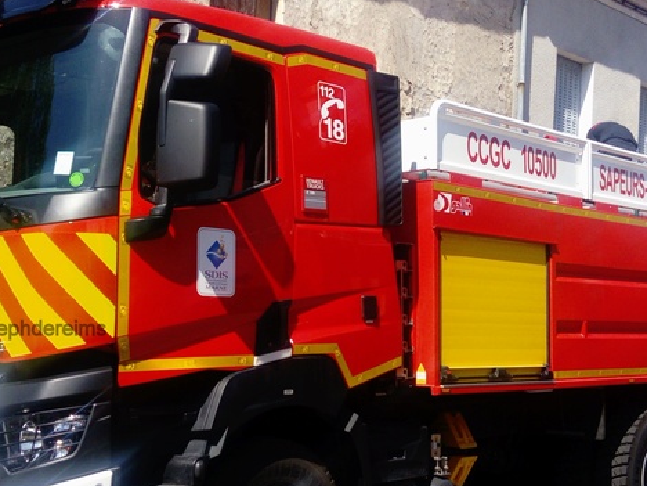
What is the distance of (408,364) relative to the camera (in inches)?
222

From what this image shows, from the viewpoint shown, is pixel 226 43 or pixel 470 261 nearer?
pixel 226 43

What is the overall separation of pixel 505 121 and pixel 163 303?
296 centimetres

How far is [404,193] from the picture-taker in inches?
227

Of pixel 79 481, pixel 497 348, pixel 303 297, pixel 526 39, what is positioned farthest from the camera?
pixel 526 39

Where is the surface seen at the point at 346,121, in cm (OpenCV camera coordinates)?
(12, -64, 542)

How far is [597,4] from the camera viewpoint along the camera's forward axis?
1582 centimetres

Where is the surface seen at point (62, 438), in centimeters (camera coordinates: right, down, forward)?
(-105, 79, 411)

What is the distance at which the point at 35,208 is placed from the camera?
4.25 metres

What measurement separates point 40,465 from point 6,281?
77cm

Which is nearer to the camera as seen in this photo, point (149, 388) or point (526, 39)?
point (149, 388)

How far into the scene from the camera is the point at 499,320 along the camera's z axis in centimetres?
615

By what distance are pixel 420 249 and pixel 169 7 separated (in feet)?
6.40

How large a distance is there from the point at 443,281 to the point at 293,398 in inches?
49.9

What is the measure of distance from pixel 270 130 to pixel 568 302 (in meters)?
2.68

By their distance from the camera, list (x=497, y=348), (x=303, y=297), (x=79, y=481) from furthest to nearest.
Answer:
(x=497, y=348) → (x=303, y=297) → (x=79, y=481)

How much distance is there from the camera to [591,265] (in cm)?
690

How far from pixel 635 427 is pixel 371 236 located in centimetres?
317

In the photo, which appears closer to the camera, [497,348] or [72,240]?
[72,240]

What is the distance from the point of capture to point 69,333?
4.14 metres

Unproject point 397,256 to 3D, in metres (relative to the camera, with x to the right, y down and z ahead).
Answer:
(0.41, 0.08, 5.72)

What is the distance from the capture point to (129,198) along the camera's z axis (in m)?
4.29

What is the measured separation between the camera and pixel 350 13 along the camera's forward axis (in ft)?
38.9
